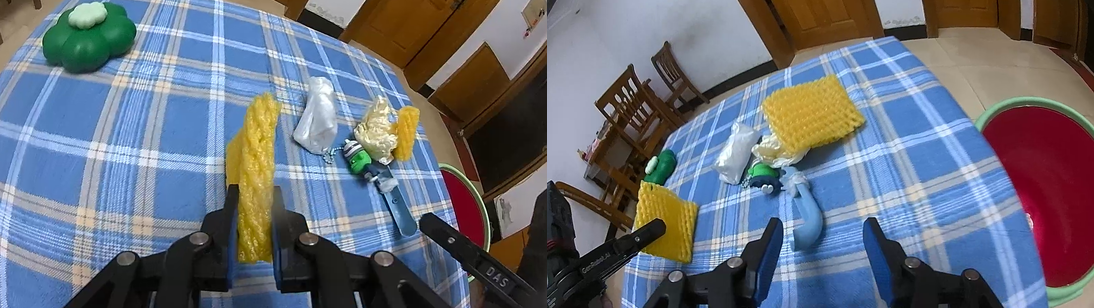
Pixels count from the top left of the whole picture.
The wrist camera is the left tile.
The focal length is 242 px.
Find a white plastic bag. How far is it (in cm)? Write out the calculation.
Location: (316, 118)
Edges: (303, 111), (337, 121)
Span in the image = √((337 - 303)² + (121 - 111)²) = 35 px
Physical span ≈ 3.2 cm
Distance = focal length · physical span / span in the image = 242 · 3.2 / 35 = 22.1 cm
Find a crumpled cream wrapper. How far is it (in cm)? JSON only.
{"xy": [376, 130], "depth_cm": 21.7}
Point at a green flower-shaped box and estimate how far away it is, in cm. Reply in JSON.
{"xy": [90, 39], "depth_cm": 15.7}
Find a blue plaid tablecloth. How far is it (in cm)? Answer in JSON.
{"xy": [123, 145], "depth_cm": 15.1}
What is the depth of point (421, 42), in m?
1.810
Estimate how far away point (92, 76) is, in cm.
16.7
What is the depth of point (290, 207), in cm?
17.4
